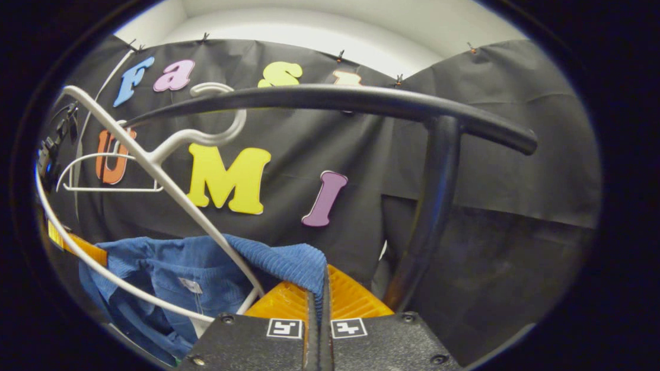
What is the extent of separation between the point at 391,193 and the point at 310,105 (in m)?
0.771

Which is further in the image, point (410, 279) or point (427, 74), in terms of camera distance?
point (427, 74)

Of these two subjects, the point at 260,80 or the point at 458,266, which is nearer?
the point at 458,266

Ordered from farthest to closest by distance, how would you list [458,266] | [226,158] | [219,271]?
[226,158], [458,266], [219,271]

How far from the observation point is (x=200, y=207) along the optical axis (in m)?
0.641

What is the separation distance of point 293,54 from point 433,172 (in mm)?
1043

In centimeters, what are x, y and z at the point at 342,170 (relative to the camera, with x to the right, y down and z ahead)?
(5.6, -7.3, 83.4)

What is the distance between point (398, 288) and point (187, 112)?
0.822ft

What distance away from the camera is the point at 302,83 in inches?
29.89

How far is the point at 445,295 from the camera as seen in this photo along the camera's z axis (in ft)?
1.436

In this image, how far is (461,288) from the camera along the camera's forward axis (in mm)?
395

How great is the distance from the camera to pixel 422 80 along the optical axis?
0.729m

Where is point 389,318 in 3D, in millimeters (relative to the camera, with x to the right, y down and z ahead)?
(28, 66, 60)

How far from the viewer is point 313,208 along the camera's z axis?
800 mm

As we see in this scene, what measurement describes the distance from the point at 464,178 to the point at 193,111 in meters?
0.661

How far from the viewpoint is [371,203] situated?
0.861m

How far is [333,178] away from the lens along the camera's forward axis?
0.818m

